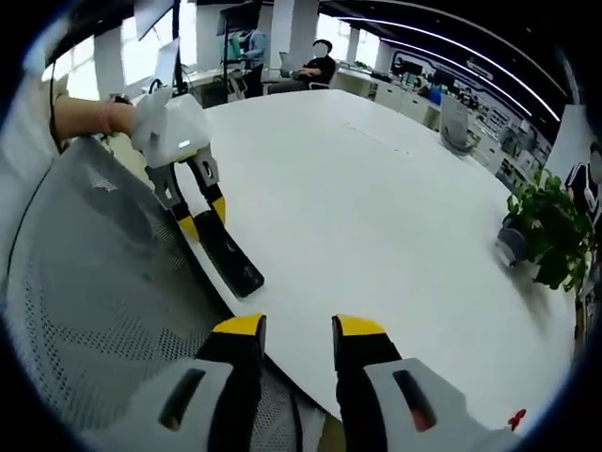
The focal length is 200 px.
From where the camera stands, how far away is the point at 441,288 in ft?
0.819

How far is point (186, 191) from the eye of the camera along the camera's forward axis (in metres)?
0.345

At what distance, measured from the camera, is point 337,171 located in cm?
41.6

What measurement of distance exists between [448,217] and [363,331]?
418mm

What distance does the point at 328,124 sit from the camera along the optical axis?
23.66 inches

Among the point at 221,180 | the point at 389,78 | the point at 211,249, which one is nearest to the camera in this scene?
the point at 211,249

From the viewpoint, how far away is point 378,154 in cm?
49.3

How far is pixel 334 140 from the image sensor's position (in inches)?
20.45

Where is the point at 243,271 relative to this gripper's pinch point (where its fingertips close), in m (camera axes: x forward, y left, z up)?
(0.109, 0.081, -0.001)

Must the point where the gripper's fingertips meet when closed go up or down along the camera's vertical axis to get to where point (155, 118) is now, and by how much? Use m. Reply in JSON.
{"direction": "up", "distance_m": 0.147}

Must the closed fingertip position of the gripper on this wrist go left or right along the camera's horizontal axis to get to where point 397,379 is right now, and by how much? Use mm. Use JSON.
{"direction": "right", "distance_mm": 25}

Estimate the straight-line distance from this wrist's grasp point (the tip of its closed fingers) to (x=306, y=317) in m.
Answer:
0.108

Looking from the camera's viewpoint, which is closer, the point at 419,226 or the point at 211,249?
the point at 211,249

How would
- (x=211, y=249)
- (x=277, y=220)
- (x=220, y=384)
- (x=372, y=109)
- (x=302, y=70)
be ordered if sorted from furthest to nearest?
(x=302, y=70), (x=372, y=109), (x=277, y=220), (x=211, y=249), (x=220, y=384)

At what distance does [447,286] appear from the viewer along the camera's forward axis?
0.251 metres

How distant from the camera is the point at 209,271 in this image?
24.6 cm

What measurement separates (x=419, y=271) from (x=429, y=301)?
5.3 cm

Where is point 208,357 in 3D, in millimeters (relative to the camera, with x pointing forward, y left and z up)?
(63, 38, -55)

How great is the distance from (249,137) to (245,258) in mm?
383

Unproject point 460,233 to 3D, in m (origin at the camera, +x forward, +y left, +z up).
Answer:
(0.333, -0.359, -0.015)

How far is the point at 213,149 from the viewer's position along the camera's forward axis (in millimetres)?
455

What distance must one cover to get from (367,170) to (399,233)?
183 mm

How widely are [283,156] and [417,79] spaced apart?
5094mm

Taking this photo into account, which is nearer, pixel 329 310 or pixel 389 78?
pixel 329 310

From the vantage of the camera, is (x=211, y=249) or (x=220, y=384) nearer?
(x=220, y=384)

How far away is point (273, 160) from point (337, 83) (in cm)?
326.2

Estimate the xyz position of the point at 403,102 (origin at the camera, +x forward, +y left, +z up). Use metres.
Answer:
(1.960, -1.379, 1.627)
